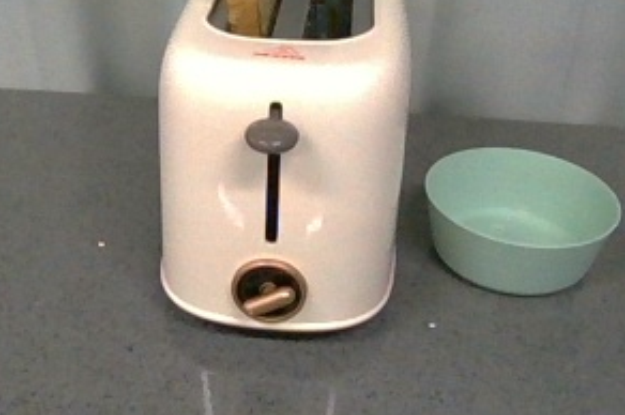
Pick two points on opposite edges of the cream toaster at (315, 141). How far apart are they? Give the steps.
True size ≈ 11.9 cm
Edge pixels: (161, 141), (403, 141)
Size in pixels = 403 − 161 = 242 px
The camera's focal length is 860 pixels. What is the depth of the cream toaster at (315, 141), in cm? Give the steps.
Depth = focal length × true size ÷ size in pixels = 860 × 11.9 ÷ 242 = 42.3 cm
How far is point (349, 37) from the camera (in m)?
0.439
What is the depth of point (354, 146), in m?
0.402
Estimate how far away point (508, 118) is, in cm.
74.6
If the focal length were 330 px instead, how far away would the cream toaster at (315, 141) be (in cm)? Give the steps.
Depth = focal length × true size ÷ size in pixels = 330 × 11.9 ÷ 242 = 16.2 cm
